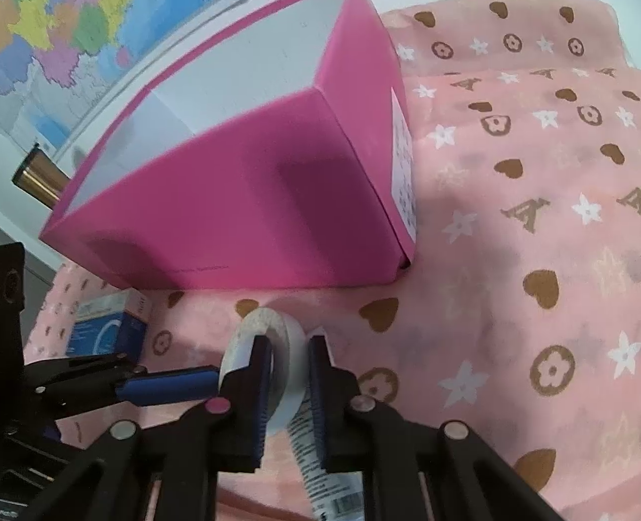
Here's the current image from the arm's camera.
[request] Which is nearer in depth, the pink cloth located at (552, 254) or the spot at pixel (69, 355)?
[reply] pink cloth located at (552, 254)
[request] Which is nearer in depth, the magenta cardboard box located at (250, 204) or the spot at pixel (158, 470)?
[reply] spot at pixel (158, 470)
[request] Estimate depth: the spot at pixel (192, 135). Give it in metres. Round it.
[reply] 0.38
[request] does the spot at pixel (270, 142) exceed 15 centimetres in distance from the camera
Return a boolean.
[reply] False
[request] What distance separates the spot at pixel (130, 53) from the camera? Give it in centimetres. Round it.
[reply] 29
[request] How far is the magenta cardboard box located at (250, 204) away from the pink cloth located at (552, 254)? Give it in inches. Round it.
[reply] 5
